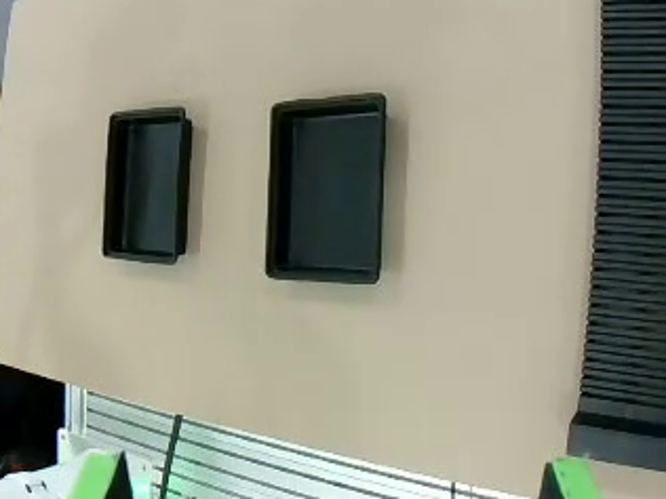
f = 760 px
1. Under 2000 millimetres from the camera, the spot at x=395, y=30?
yes
2. Under 690 millimetres from the camera, the spot at x=110, y=55?
no
3. Under 2600 millimetres from the camera, the spot at x=41, y=175?
yes
